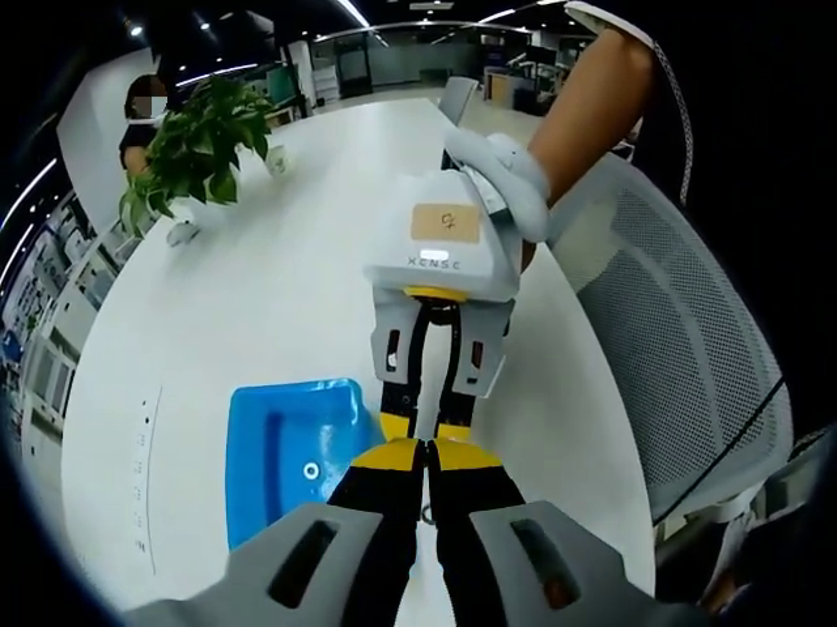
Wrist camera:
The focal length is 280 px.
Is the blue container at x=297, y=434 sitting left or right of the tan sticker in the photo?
left

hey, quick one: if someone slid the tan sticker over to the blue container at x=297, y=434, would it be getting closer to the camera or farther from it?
farther

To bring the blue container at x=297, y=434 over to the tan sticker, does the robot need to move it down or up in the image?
up

